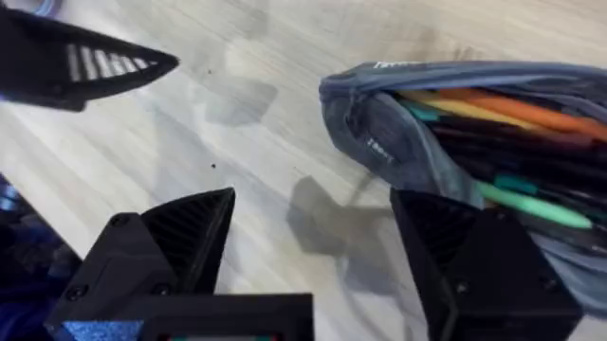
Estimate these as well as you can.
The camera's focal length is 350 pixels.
does the camera sit more than 290 millimetres from the point at (80, 101) Answer: nope
Estimate how far from the lens the point at (273, 43) is. Measure in millimeters. A rough figure will do. Answer: 326 millimetres or so.
Estimate the real-world distance between the point at (285, 184) and the point at (80, 101). Measure in millimeters. A rough figure will do. Answer: About 179 millimetres, straight-line.
From the camera, how far is the point at (519, 103)? Measure in millimeters. A rough figure will do. Answer: That's 214 millimetres.
Distance, the point at (273, 43) to the point at (318, 280)? Measure in millimeters. A rough figure will do. Answer: roughly 223 millimetres
